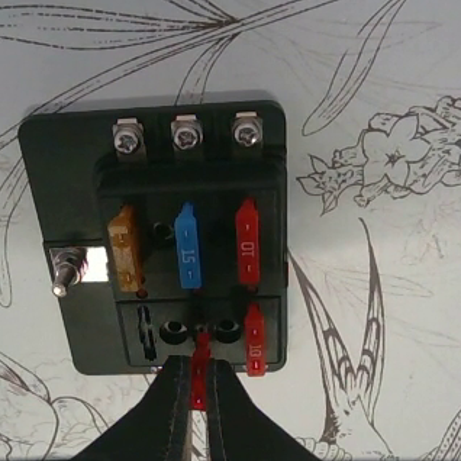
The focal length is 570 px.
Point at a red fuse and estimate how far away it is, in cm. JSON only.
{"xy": [245, 219], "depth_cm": 13.6}
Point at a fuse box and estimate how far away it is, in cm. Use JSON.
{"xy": [163, 200], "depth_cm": 14.1}
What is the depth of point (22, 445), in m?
0.220
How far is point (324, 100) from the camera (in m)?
0.145
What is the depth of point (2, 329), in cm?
19.0
